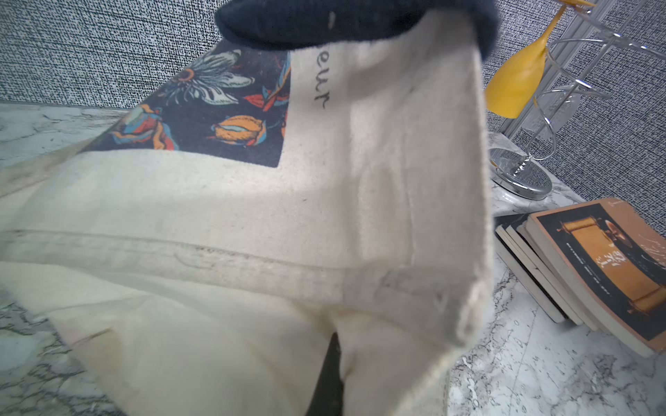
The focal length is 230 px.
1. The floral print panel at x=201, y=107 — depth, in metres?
0.110 m.
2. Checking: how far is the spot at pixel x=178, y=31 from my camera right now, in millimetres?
366 mm.
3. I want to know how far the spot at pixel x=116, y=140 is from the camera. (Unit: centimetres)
9.8 cm.
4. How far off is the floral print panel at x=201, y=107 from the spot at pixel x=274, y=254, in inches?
3.0 in.
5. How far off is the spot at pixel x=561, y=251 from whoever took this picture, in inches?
9.9 in.
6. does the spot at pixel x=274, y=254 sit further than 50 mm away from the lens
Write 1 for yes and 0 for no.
1
